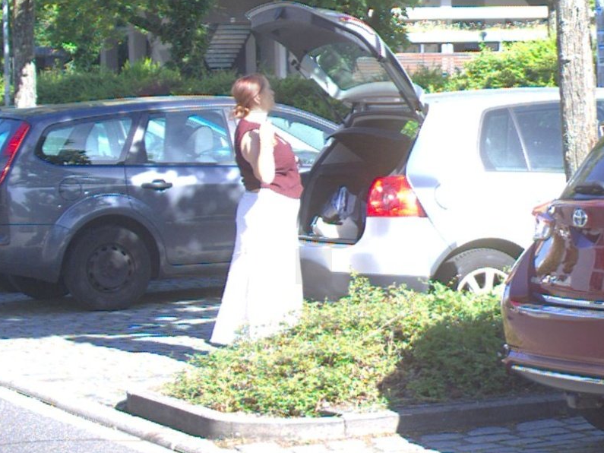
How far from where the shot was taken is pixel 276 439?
11.6m

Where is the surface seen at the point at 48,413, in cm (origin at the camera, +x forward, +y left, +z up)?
(1386, 134, -98)

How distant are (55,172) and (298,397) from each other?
6766 millimetres

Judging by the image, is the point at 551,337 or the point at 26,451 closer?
the point at 551,337

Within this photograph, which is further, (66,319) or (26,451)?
(66,319)

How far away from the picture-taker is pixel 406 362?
12383mm

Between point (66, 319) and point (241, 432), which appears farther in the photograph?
point (66, 319)

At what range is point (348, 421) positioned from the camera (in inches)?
471

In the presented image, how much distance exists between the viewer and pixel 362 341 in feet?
41.0

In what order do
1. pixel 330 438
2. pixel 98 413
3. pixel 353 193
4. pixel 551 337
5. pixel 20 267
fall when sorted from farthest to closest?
pixel 20 267
pixel 353 193
pixel 98 413
pixel 330 438
pixel 551 337

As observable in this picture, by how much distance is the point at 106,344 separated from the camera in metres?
17.0

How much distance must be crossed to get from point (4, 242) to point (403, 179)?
517cm

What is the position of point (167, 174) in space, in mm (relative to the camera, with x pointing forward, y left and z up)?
(18880, 970, 377)

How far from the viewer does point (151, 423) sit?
12991 millimetres

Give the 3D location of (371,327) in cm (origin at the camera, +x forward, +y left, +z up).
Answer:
(1250, -34, -48)

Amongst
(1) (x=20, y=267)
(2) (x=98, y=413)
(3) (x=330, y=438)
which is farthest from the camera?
(1) (x=20, y=267)

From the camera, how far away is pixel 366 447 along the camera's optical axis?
37.8 ft

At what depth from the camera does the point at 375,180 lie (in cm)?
1538

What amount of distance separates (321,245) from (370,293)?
38cm

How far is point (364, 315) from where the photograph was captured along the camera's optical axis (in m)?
12.6

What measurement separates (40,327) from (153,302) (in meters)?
0.89

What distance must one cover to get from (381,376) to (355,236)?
9.09 feet

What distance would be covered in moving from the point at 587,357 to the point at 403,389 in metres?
1.94
